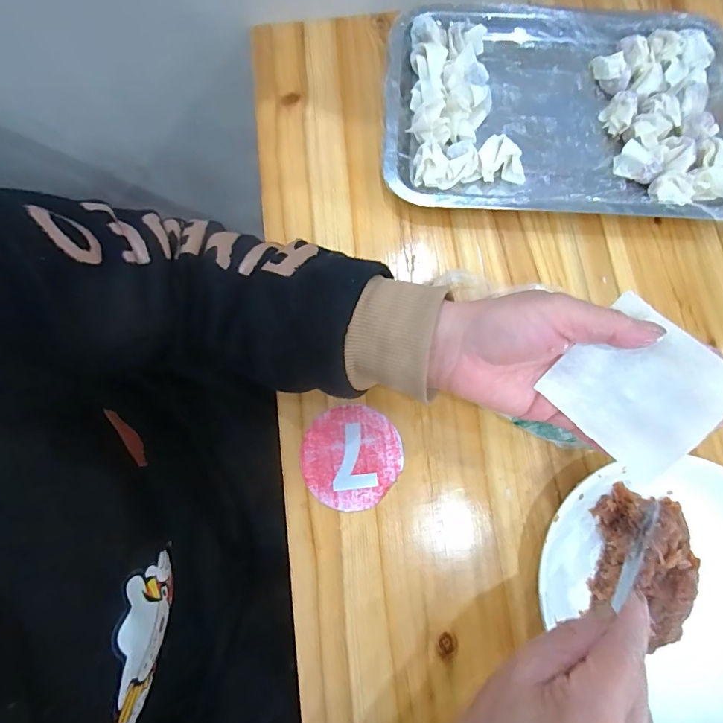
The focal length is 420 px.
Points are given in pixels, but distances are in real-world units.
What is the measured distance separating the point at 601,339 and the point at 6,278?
28.9 cm

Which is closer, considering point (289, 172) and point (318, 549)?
point (318, 549)

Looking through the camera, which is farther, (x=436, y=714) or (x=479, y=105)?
(x=479, y=105)

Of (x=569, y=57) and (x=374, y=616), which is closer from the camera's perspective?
(x=374, y=616)

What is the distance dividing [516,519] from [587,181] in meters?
0.285

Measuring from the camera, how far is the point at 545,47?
0.372m

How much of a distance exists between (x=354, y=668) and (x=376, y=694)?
21mm

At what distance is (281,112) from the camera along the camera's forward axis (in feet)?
1.242

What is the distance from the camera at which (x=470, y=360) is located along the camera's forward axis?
231 millimetres

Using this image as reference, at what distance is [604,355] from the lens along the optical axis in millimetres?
231

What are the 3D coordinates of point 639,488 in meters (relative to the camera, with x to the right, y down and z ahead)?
(0.197, 0.090, 0.284)

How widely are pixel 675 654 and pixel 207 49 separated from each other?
656mm

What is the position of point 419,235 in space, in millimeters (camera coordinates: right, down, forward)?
(50, -105, 349)

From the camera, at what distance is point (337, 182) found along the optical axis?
36.6 centimetres

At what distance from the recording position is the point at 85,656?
0.189 meters

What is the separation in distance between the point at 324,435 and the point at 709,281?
338 mm

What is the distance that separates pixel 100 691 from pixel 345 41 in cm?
49.4

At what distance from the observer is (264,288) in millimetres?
263

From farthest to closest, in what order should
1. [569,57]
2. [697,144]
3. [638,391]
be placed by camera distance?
[569,57], [697,144], [638,391]

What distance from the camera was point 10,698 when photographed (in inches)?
6.19

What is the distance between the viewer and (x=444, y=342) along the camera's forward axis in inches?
9.26

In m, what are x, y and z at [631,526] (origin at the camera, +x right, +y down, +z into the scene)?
(0.182, 0.111, 0.271)

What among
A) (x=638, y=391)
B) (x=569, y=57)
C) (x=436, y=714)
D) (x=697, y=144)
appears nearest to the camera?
(x=638, y=391)
